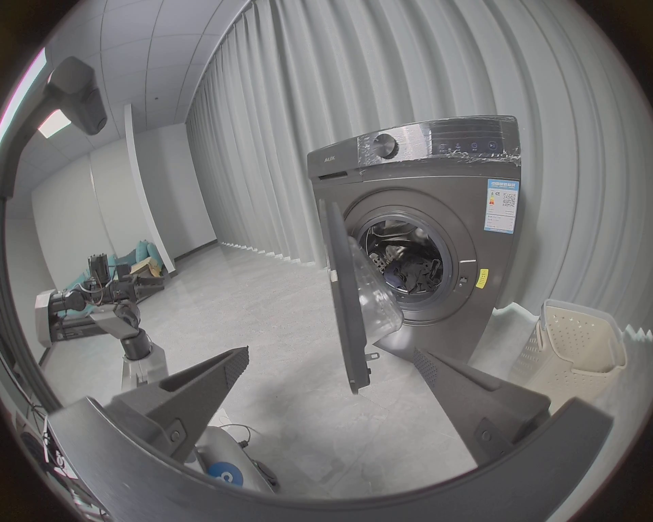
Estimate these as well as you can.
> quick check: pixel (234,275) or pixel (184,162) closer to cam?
Out of pixel (234,275) and pixel (184,162), closest to the camera is pixel (234,275).
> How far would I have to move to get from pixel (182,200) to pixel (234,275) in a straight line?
In the real scene, pixel (182,200) and pixel (234,275) are separated by 239 centimeters, point to point.
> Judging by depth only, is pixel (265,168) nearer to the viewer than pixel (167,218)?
Yes.
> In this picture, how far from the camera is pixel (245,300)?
The depth of pixel (245,300) is 136 centimeters.
